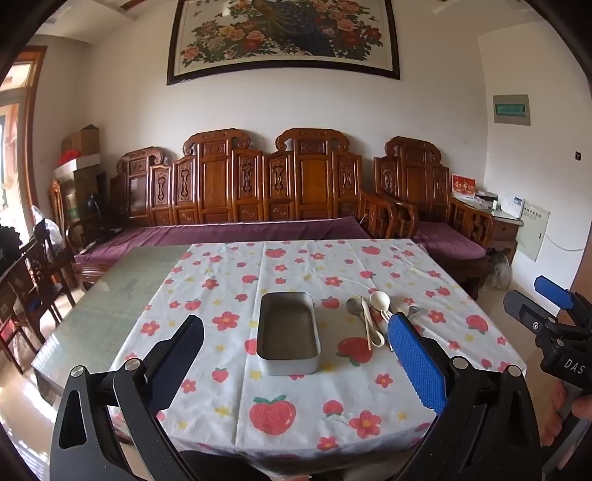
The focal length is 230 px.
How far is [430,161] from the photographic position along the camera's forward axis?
1.488 m

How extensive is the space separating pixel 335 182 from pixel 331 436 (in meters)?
1.499

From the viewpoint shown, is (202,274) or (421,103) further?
(421,103)

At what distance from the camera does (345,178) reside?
5.021 feet

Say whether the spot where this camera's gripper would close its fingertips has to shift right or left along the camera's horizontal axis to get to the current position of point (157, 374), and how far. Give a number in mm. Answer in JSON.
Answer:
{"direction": "left", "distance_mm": 50}

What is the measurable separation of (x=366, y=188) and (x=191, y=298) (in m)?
1.435

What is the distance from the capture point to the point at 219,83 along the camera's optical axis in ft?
4.172

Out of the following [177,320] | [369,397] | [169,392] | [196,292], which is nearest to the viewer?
[169,392]

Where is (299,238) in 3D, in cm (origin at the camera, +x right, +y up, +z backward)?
(2.2, 7.7, -128.1)

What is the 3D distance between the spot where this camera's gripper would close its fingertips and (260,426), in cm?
31.2

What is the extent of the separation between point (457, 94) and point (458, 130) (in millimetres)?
370

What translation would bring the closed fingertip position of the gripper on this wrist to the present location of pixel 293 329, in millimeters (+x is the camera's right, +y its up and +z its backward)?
(-5, -147, -381)

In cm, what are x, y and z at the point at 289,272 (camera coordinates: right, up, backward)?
(-2.1, -6.8, -74.6)

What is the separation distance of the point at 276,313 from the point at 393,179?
4.696ft

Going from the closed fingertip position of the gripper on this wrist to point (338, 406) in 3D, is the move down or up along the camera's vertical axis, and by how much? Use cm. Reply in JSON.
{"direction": "down", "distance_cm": 23.9}

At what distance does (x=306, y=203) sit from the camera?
5.126 feet

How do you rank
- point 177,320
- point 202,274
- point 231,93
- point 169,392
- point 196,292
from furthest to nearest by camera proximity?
point 231,93
point 202,274
point 196,292
point 177,320
point 169,392

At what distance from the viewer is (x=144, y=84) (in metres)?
1.178

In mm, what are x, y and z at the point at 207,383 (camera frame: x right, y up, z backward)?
(-173, -258, -367)

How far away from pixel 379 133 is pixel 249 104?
0.979 metres

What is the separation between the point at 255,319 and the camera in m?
0.547

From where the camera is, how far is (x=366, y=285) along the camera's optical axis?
67.6cm

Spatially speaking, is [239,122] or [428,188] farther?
[428,188]

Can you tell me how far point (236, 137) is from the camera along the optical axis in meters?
1.429

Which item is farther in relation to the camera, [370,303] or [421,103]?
[421,103]

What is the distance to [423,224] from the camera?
4.898 ft

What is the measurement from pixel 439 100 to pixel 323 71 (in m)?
1.006
